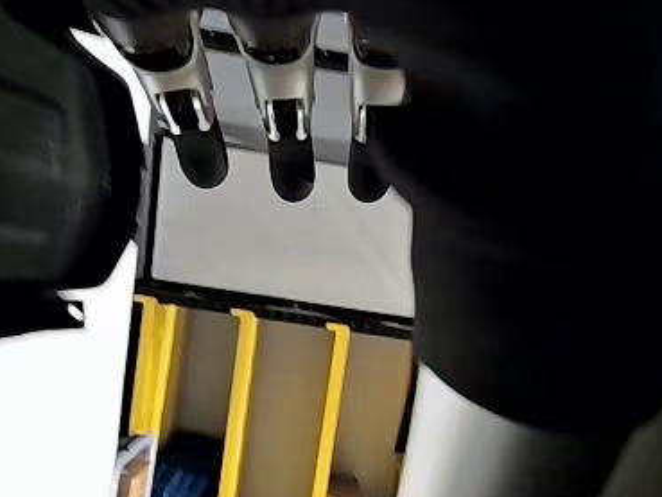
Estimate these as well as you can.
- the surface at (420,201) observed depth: 3 in
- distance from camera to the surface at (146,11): 3 in
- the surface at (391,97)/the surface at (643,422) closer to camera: The surface at (643,422)
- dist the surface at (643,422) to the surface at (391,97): 4 in
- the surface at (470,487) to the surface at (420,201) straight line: 2 in
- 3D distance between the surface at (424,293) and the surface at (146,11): 2 in
